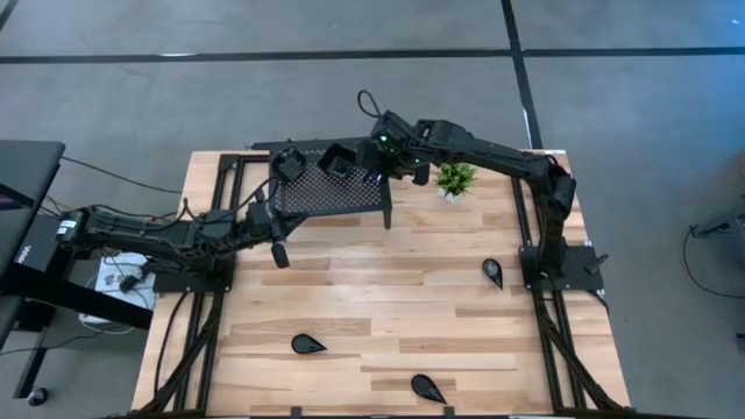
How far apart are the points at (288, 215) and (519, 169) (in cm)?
49.1
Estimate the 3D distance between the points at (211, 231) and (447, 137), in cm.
48.0
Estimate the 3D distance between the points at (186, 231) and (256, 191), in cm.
16.5
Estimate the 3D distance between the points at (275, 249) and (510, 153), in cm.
50.5
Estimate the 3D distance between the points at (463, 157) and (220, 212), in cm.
48.2
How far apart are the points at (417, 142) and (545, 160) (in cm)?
23.5
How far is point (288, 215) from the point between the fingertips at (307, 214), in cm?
4.6
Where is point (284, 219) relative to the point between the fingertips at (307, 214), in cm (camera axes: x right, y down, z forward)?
-5.1, 1.0, -1.1
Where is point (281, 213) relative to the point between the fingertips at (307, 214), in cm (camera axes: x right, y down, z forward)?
-5.5, -0.3, -2.8
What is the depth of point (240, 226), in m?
0.794
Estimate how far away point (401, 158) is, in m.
0.792
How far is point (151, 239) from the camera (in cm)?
76.5
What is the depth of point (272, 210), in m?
0.830
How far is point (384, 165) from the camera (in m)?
0.849
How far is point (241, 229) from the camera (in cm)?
79.0
